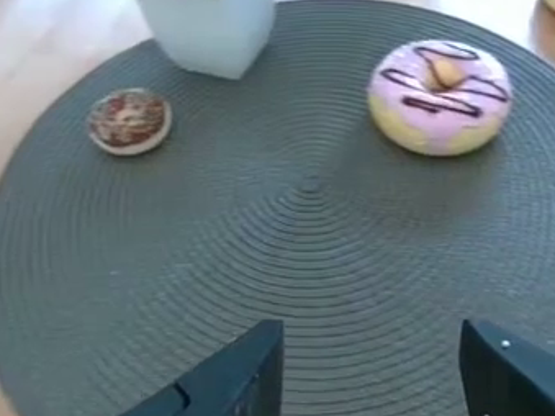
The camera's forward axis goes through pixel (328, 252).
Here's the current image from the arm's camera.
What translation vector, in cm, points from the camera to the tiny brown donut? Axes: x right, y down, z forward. -12.0, -8.1, 31.8
